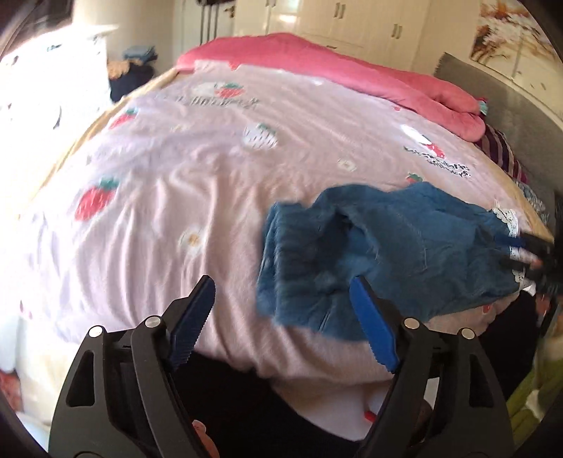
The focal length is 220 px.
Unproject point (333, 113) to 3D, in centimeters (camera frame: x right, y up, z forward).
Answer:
(12.7, 27.1, 46.8)

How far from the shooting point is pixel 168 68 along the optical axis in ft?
7.156

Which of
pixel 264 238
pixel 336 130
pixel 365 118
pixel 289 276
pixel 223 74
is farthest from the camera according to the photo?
pixel 223 74

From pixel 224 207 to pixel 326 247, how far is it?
11.5cm

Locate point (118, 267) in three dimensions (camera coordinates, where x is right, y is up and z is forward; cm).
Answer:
(-15.6, -4.1, 16.2)

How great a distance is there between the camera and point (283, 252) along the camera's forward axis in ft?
0.556

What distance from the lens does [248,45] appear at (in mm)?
661

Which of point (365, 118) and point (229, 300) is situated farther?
point (365, 118)

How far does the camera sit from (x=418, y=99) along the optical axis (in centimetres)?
66.3

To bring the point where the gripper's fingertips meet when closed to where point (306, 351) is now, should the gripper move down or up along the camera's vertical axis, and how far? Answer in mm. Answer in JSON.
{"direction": "down", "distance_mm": 77}

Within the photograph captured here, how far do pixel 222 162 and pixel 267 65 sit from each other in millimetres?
584

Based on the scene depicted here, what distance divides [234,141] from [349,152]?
201mm

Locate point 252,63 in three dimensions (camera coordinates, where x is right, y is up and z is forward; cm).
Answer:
(-10.4, 57.8, 61.3)

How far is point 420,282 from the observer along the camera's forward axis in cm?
18.6

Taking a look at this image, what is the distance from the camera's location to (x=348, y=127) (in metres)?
0.429

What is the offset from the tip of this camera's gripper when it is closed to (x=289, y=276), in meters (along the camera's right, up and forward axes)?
(0.007, -0.004, 0.031)

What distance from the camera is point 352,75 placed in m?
0.633

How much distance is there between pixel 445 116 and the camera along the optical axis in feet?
2.309

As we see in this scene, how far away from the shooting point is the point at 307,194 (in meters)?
0.267

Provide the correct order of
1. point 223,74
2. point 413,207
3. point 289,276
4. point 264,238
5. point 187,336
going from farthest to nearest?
point 223,74 → point 413,207 → point 264,238 → point 289,276 → point 187,336

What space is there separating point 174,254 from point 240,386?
0.136 metres

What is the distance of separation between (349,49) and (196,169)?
2.856 metres

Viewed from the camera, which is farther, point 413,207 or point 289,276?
point 413,207

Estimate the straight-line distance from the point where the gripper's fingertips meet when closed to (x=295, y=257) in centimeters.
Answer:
4.3

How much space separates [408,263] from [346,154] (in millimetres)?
230

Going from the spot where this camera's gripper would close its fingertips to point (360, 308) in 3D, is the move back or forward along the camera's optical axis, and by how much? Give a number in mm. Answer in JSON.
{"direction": "back", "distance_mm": 35}
